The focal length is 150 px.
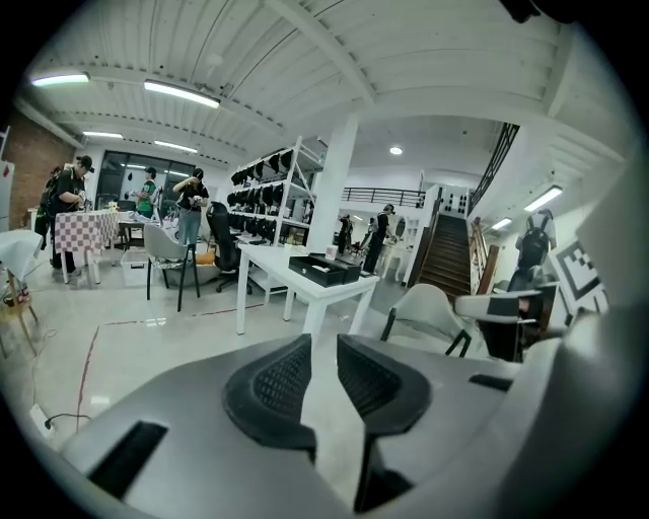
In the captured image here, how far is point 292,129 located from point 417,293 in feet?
11.660

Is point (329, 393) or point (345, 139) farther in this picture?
point (345, 139)

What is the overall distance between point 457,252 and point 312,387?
4.922m

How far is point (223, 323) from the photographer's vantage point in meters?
1.216

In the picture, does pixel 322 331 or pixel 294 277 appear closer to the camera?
pixel 294 277

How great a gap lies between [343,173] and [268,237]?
1264 mm

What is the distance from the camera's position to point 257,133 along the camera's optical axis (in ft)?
9.228

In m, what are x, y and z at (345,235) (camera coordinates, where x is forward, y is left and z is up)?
(5.926, -0.815, 0.933)

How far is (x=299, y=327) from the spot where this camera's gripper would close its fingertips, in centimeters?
155.3

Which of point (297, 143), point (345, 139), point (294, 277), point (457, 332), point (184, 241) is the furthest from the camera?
point (184, 241)

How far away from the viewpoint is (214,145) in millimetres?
3166

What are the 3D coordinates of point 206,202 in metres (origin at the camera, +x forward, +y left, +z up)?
(2.034, 1.907, 0.926)

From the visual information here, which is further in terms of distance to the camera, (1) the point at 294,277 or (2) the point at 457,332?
(2) the point at 457,332

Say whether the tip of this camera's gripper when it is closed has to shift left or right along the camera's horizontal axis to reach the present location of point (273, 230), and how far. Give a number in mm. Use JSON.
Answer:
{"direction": "left", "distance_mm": 577}

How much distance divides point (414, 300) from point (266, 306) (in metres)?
1.540

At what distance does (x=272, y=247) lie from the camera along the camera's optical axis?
1.203 m

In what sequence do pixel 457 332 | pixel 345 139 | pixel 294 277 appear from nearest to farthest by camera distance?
pixel 294 277, pixel 457 332, pixel 345 139

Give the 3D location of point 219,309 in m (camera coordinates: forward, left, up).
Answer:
(1.393, 1.107, -0.533)

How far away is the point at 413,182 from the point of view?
622.2 centimetres

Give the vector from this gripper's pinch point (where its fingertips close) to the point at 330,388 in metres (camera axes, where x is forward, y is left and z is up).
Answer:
(0.782, -0.031, -0.861)

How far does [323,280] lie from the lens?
57.2 cm

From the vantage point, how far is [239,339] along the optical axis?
1.114 m

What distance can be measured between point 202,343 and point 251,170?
239.1cm

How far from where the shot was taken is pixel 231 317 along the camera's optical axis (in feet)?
4.383

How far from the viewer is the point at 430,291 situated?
963 millimetres

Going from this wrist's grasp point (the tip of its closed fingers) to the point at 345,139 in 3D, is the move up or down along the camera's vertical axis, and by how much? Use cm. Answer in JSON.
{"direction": "up", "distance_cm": 163.9}

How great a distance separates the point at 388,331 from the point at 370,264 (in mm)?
2636
